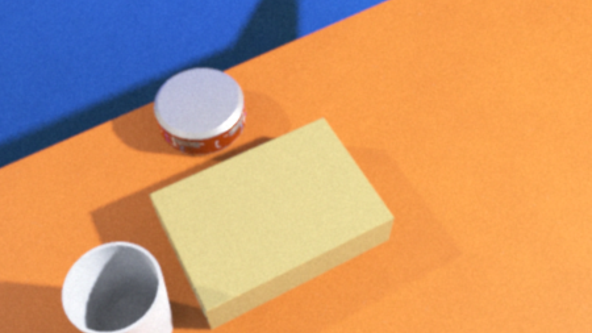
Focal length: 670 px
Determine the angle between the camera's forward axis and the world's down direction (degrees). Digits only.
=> 33
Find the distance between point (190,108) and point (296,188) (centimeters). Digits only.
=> 13.6
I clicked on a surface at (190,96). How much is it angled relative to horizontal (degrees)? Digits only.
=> 0
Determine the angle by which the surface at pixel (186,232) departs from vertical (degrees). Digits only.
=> 90
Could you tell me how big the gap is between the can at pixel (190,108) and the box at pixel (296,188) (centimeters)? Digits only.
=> 3.6
